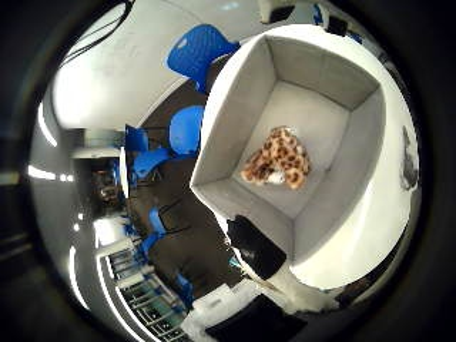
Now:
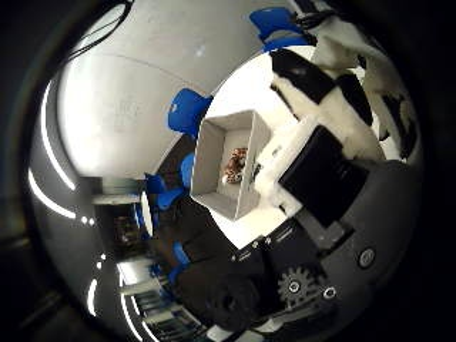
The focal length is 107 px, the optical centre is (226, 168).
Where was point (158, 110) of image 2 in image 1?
[159, 52]
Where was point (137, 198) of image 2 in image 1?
[117, 152]
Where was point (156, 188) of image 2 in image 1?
[136, 144]
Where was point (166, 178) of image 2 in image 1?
[150, 134]
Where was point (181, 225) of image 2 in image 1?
[160, 189]
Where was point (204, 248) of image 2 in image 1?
[181, 217]
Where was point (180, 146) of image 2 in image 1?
[174, 98]
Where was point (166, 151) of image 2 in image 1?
[156, 103]
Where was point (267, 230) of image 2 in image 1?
hidden
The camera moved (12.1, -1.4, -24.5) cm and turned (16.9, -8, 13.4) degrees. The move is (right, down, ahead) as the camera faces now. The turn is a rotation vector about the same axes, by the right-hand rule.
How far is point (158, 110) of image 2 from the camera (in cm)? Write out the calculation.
In image 1: (159, 52)
Lens distortion: too large to triangulate
Depth by eye ~ 158.2 cm
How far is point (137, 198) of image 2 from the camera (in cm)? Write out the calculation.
In image 1: (117, 152)
Lens distortion: too large to triangulate
Depth by eye ~ 389.6 cm
